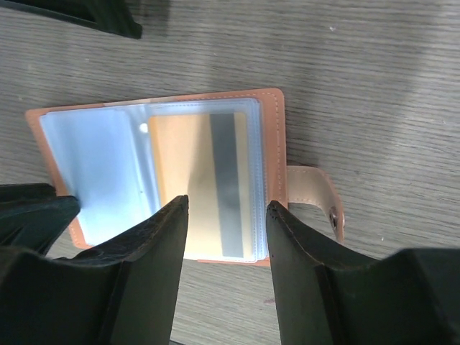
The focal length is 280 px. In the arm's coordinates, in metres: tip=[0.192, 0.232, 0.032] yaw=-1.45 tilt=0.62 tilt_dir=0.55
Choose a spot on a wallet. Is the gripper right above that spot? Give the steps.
Wallet: at (125, 157)
Spot straight below the gripper: (232, 196)
Gap right in the image ≈ -0.066 m
Gap up in the image ≈ 0.018 m
Image right, in the arm's axes = (cos(yaw), sin(yaw)) = (cos(-1.45), sin(-1.45)) = (0.121, -0.993)
Image up, in the arm's axes = (-sin(yaw), cos(yaw)) = (0.993, 0.121)
Move = gap right * image right + gap up * image up = -0.066 * (0.121, -0.993) + 0.018 * (0.993, 0.121) = (0.010, 0.068) m
Target = tip + move = (0.192, 0.232) + (0.010, 0.068) = (0.202, 0.300) m
Length of the move = sqrt(0.010^2 + 0.068^2) = 0.069 m
Lined up (within 0.02 m)? 0.069 >= 0.02, so no
